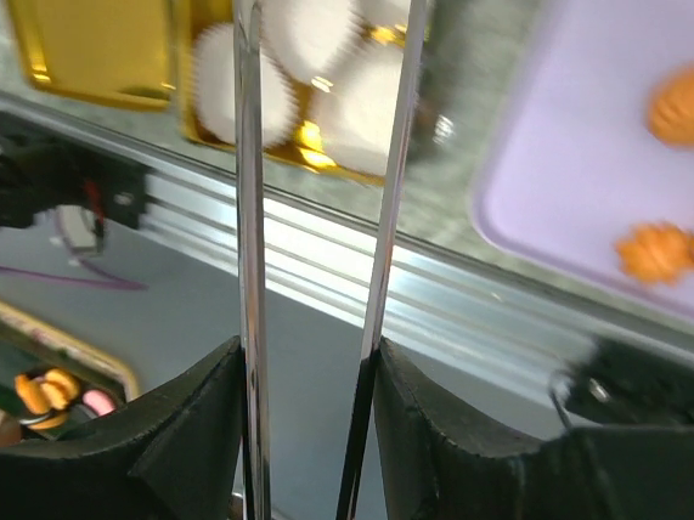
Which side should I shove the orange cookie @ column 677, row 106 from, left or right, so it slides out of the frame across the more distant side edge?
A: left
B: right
B
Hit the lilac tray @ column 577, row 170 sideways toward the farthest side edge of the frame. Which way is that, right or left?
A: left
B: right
A
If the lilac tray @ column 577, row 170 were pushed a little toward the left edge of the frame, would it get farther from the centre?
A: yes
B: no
B
